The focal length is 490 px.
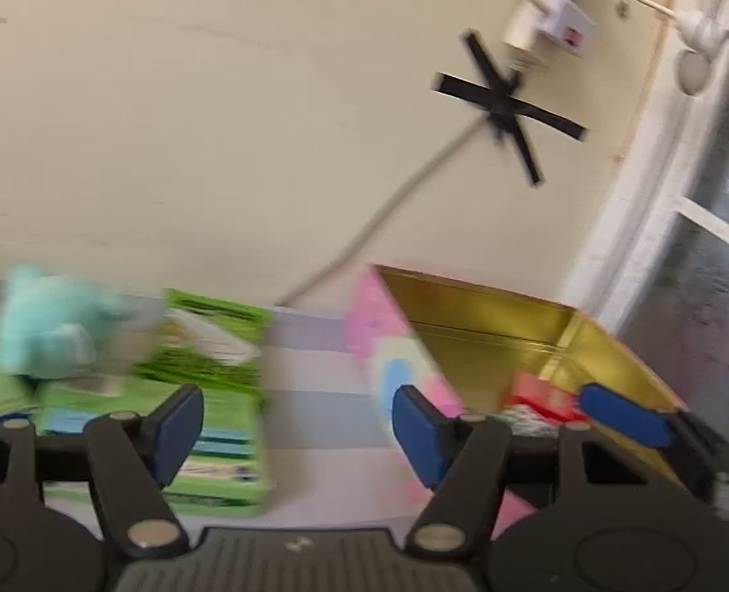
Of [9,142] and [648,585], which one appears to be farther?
[9,142]

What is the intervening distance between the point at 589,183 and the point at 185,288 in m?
0.511

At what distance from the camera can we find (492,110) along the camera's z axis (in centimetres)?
45.7

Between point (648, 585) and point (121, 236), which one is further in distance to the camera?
point (121, 236)

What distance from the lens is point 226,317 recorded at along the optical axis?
36.6cm

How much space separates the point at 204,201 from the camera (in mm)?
391

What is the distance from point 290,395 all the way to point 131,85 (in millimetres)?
267

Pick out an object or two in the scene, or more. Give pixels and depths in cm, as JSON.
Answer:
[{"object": "open tin", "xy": [495, 318], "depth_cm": 54.1}, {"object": "teal plush toy", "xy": [48, 332], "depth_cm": 19.9}, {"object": "small red packet", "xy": [545, 399], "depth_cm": 42.2}]

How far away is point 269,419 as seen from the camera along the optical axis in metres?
0.314

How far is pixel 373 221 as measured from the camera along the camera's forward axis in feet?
1.550

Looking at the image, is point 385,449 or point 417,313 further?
point 417,313

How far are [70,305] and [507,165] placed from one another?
453 millimetres

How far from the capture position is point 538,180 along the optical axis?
21.20 inches

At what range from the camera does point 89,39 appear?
0.281 meters

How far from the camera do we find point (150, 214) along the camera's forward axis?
37.5 cm

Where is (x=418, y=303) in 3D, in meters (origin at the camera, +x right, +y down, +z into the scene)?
(0.056, 0.008, 0.500)

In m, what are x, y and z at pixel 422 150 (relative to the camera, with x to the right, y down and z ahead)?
(0.058, -0.140, 0.453)

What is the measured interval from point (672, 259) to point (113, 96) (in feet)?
2.228
